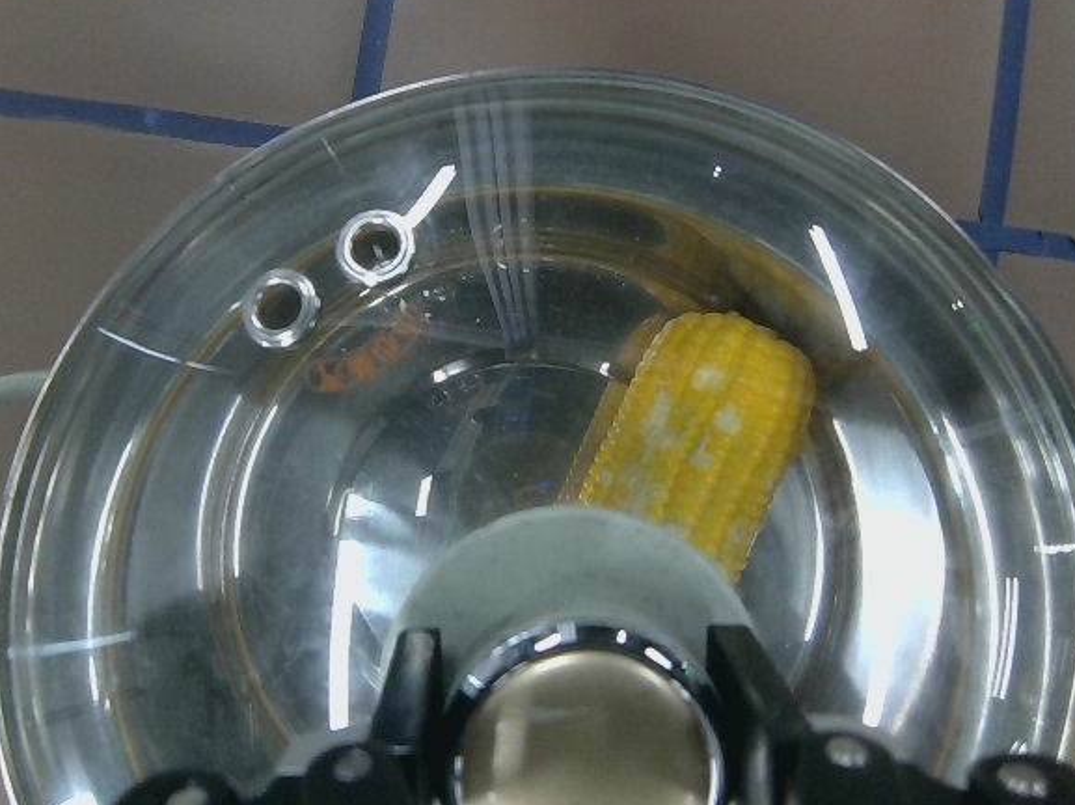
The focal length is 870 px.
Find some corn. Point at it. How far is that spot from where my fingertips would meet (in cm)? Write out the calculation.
Where the fingertips would meet: at (572, 673), depth ≈ 16.0 cm
Corn: at (703, 425), depth ≈ 23.1 cm
Ahead = object depth - fingertip depth = 23.1 - 16.0 = 7.1 cm
Right of the fingertips ≈ 4.0 cm
Down from the fingertips ≈ -4.0 cm
Straight-line distance = sqrt(ahead^2 + right^2 + down^2) = sqrt(7.1^2 + 4.0^2 + (-4.0)^2) = 9.1 cm
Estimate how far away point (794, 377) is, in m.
0.234
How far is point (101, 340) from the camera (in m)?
0.193
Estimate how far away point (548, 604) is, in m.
0.157
